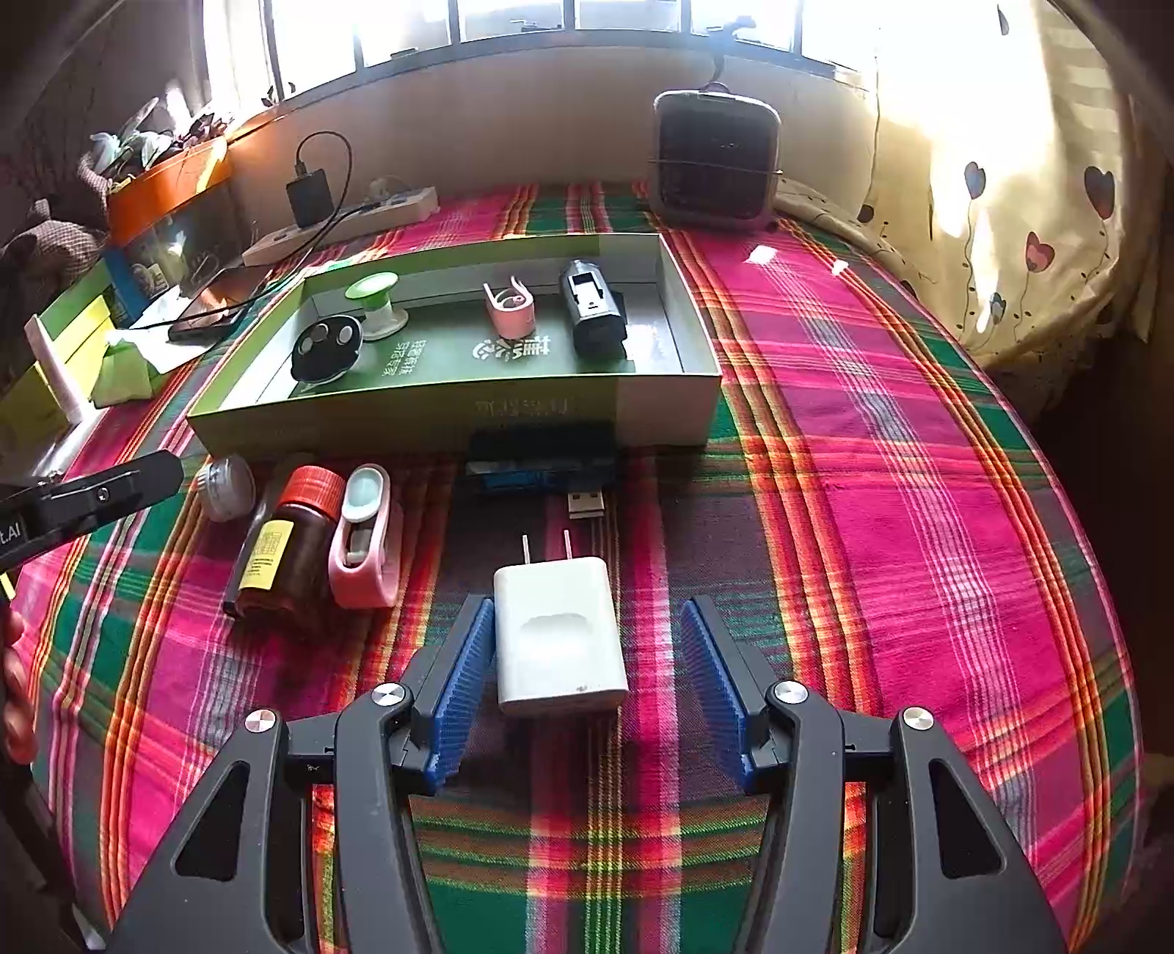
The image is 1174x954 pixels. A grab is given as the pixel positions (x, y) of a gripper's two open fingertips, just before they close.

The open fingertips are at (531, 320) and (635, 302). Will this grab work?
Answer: Yes

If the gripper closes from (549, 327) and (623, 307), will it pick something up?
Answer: Yes

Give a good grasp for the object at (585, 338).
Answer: [[545, 321], [627, 310]]

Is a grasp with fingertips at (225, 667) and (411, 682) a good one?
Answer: No

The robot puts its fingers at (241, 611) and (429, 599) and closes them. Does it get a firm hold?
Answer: Yes

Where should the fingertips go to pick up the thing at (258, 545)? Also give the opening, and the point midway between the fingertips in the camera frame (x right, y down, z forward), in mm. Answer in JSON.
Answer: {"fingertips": [[247, 645], [418, 480]], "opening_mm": 90, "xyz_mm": [-89, 24, 139]}

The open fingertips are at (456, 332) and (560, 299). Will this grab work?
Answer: No

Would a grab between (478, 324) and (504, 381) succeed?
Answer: No

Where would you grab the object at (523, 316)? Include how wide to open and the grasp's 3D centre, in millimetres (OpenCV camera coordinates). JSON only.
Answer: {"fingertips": [[473, 327], [548, 309]], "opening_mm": 44, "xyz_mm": [-41, -97, 237]}

